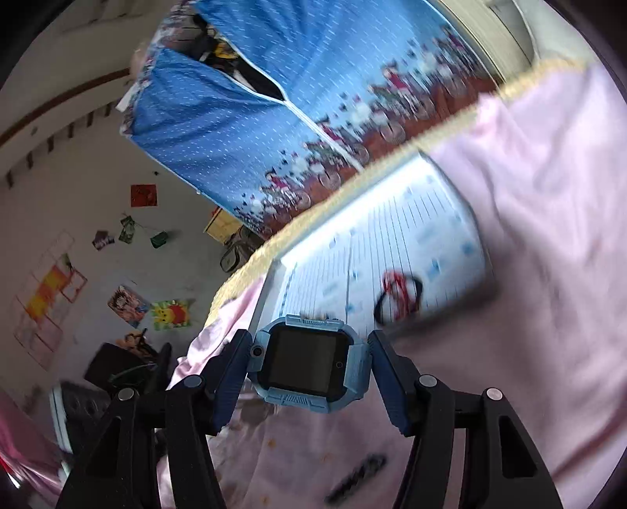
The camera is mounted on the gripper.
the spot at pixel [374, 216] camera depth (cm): 34.5
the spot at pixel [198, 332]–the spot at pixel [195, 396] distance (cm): 227.1
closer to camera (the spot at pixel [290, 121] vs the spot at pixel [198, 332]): spot at pixel [290, 121]
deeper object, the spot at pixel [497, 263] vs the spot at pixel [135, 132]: spot at pixel [135, 132]
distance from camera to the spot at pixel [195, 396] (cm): 6.7
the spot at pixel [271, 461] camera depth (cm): 17.5
